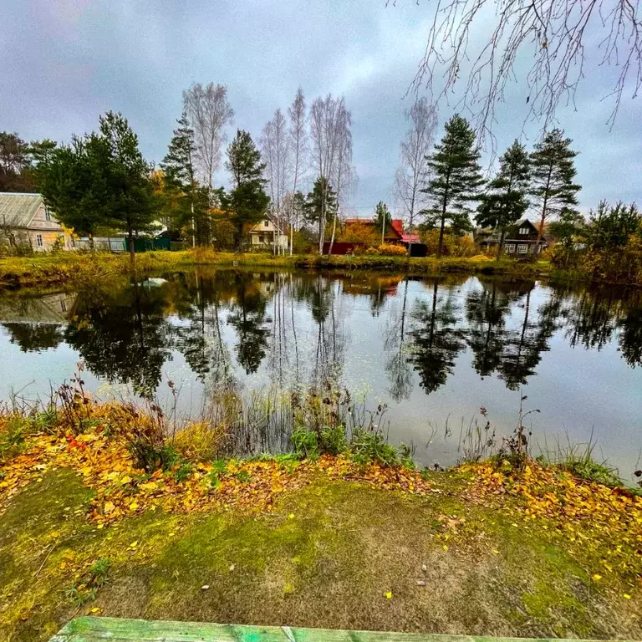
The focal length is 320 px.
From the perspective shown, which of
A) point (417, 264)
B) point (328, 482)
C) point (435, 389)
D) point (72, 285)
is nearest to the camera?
point (328, 482)

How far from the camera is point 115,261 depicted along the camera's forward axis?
945 inches

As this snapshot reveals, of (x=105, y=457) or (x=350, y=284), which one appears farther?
(x=350, y=284)

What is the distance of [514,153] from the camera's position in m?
26.7

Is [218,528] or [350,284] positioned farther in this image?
[350,284]

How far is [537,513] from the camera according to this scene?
3.04 metres

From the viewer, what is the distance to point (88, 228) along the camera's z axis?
2309cm

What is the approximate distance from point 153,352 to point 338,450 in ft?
21.0

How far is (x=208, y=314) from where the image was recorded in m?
13.0

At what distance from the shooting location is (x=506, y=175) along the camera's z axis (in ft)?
101

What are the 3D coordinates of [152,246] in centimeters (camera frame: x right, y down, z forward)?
(-1855, -824, 3516)

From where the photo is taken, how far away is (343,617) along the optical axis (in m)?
2.01

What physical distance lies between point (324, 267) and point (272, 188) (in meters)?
9.81

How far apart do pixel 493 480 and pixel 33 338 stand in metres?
11.9

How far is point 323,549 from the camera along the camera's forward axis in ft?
8.30

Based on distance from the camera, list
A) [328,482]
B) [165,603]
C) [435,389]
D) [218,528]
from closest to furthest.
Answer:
[165,603] → [218,528] → [328,482] → [435,389]

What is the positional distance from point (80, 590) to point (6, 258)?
24.1m

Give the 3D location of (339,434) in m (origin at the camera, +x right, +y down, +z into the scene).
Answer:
(0.27, 1.60, 4.50)

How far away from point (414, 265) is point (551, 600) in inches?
1259

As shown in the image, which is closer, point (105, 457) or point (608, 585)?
point (608, 585)

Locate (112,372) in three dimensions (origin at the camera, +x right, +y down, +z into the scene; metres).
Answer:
(-4.70, 1.16, 7.20)

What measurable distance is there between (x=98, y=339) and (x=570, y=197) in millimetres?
41990

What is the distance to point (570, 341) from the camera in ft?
35.4
